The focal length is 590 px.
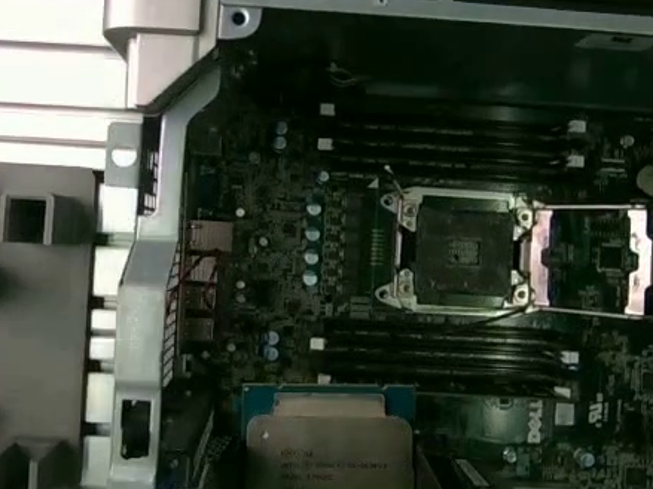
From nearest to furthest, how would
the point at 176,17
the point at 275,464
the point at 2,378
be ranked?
the point at 275,464, the point at 176,17, the point at 2,378

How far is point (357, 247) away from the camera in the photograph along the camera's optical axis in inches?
13.98

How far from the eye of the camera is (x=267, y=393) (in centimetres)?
15.4

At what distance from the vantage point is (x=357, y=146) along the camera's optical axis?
358 mm

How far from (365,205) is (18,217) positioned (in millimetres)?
203

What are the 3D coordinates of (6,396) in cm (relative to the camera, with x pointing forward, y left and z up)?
(35.3, 19.7, -9.4)

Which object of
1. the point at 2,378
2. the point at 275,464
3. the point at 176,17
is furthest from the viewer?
the point at 2,378

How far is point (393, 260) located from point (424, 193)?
45mm

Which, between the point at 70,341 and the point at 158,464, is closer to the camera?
the point at 158,464

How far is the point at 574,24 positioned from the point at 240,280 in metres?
0.217

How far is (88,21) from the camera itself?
360 mm

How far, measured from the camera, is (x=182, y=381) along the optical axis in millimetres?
325

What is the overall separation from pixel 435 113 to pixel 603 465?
9.43 inches

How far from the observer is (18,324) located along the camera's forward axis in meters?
0.354

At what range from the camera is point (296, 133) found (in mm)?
357

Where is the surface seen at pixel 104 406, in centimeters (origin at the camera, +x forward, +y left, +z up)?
(36.4, 13.9, -10.2)

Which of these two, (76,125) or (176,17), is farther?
(76,125)

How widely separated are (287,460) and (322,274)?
210 millimetres

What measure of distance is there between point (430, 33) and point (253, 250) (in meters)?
0.169

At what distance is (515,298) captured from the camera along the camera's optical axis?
1.189 ft

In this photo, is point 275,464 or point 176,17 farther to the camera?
point 176,17

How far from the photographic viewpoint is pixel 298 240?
1.171 feet

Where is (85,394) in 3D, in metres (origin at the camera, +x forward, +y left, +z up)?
(0.363, 0.151, -0.094)
